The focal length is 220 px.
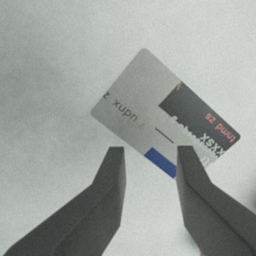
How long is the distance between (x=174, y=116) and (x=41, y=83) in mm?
85

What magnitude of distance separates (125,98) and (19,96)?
0.219 feet

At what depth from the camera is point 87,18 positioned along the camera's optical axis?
125 millimetres

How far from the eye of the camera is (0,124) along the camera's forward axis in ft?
0.505

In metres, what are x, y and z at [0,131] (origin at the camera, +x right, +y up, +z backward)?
(-0.086, -0.002, -0.156)

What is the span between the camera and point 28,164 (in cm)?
16.4

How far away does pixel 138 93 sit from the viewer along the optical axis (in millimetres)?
137

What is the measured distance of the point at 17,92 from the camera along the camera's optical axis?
14.5 cm

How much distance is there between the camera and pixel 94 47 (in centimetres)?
13.0

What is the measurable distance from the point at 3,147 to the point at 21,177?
0.026 m

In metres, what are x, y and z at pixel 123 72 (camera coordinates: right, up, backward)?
(-0.002, 0.033, -0.133)

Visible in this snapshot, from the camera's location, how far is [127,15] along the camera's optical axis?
122mm

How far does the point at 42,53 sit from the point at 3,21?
2.6 cm

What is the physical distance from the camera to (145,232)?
0.180 meters

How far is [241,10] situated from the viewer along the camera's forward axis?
116mm

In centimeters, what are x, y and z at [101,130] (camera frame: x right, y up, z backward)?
(-1.8, -0.2, -15.0)
